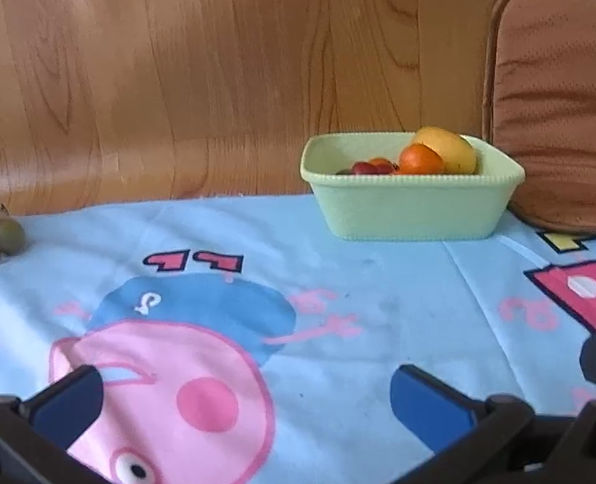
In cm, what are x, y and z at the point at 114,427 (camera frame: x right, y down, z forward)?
(-8.1, 8.2, 18.1)

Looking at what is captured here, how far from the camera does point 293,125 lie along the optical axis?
1.535 feet

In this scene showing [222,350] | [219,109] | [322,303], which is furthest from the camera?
[219,109]

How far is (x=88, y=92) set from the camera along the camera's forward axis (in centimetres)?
44.6

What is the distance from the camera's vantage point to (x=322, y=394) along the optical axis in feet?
0.667

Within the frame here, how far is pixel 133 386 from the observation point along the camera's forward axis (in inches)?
8.29

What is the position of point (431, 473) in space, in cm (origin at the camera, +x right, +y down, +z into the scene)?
(2.2, 3.7, 6.5)

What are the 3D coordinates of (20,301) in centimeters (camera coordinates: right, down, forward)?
(-19.4, 4.1, 27.9)

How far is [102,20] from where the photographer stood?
1.325ft

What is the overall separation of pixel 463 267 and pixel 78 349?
247mm

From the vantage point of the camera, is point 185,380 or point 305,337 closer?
point 185,380

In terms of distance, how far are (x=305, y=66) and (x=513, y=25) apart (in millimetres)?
222

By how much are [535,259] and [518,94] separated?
0.718ft

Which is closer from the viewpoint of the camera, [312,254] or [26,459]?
[26,459]

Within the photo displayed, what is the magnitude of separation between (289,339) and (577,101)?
41.6 cm

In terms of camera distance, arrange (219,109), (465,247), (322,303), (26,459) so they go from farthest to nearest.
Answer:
(219,109), (465,247), (322,303), (26,459)

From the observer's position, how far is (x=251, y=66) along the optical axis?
17.07 inches

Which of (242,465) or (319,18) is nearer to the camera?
(242,465)

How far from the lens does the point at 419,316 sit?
9.86 inches

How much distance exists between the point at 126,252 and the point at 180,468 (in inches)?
8.44

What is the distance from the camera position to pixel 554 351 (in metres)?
0.211

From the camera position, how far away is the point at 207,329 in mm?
251

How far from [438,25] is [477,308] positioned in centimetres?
30.0
